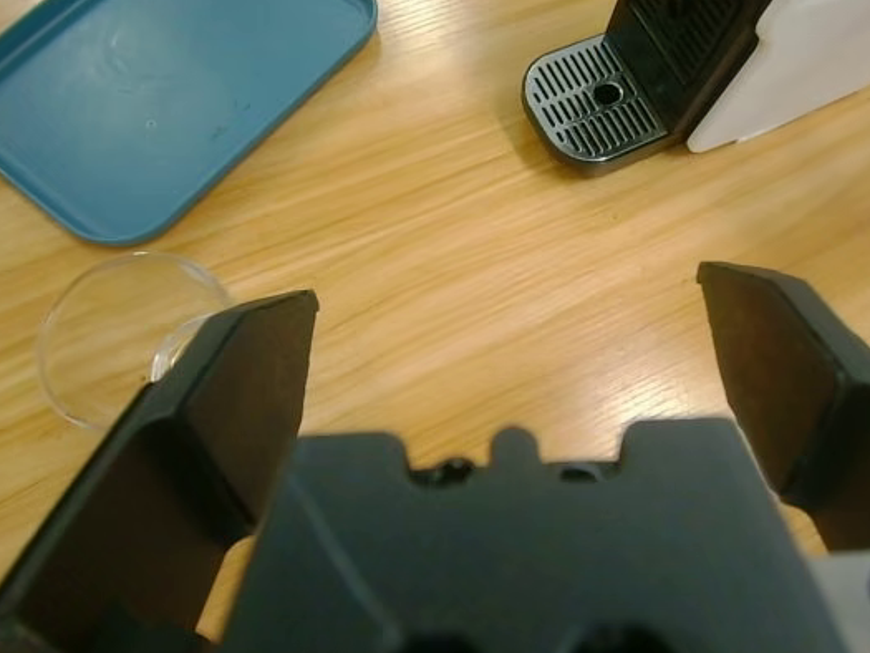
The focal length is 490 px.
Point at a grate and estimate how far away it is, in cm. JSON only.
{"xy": [685, 2], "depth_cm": 25.7}
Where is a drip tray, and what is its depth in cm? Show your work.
Location: (590, 110)
Edge pixels: (552, 51), (623, 163)
Apparent size = √((623 - 552)² + (163 - 51)²) = 133 px
Real size ≈ 8.7 cm
Distance from the camera = focal length · real size / apparent size = 490 · 8.7 / 133 = 32.1 cm
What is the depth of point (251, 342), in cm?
9.1
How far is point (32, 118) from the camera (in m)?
0.287
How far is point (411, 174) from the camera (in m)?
0.312
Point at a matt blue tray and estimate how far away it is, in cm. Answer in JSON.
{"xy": [130, 90], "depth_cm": 29.9}
